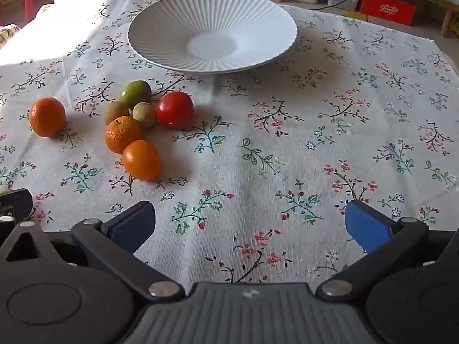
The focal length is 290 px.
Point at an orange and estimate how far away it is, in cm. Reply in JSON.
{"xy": [47, 114], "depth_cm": 24.1}
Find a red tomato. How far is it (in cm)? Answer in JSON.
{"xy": [174, 109], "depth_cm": 26.5}
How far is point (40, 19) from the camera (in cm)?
40.4
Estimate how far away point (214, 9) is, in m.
0.401
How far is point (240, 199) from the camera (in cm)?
23.4
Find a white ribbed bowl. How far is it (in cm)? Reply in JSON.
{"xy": [207, 31], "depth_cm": 38.9}
